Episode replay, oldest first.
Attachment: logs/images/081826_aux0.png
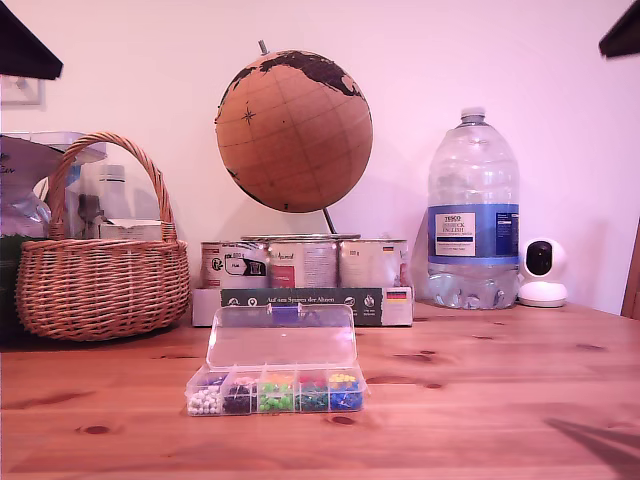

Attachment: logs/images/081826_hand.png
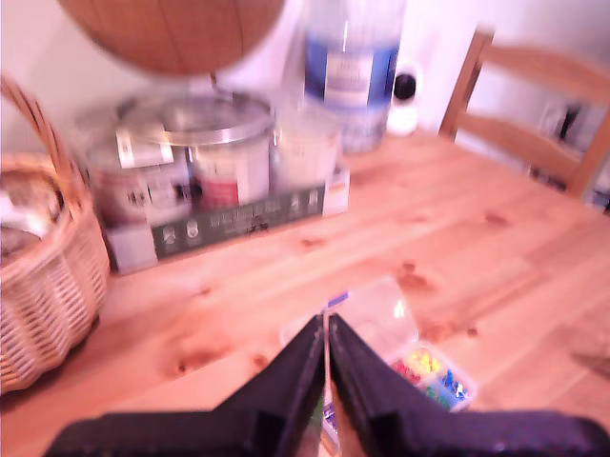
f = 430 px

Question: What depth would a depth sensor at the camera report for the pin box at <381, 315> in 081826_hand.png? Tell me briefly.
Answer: About 43.4 centimetres.

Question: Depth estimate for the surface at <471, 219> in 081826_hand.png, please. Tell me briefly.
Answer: About 58.7 centimetres from the camera.

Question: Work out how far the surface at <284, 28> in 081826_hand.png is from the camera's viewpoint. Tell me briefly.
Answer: The depth is 68.0 centimetres.

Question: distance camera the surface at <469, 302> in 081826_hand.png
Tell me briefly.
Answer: I'd estimate 45.5 centimetres.

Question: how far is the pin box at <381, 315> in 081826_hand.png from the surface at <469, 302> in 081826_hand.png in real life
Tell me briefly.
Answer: It's about 9.9 centimetres.

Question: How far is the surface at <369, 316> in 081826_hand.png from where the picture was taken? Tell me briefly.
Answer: Looks like 43.2 centimetres.

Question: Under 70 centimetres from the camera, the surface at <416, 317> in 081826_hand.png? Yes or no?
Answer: Yes

